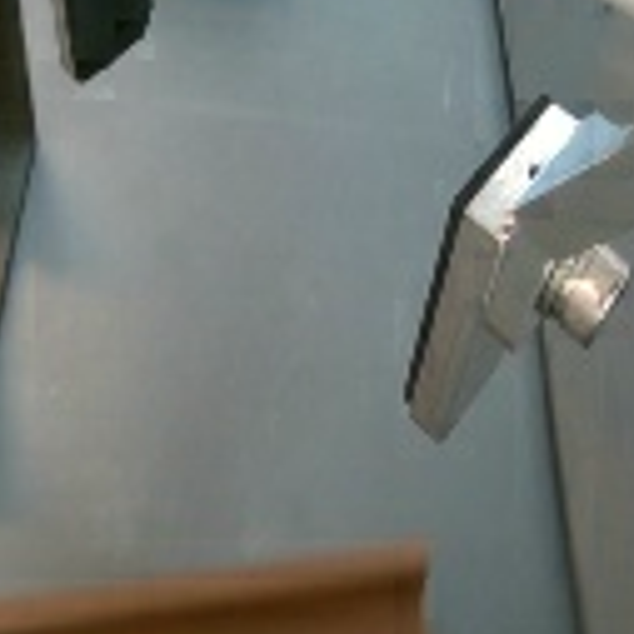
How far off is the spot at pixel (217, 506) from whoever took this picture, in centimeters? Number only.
26.1
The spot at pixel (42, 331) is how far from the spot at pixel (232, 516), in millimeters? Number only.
89
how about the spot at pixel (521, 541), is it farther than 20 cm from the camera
Yes
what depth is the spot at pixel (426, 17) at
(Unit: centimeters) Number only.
39.5
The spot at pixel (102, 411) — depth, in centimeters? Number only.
26.9
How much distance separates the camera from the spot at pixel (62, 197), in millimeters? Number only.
309
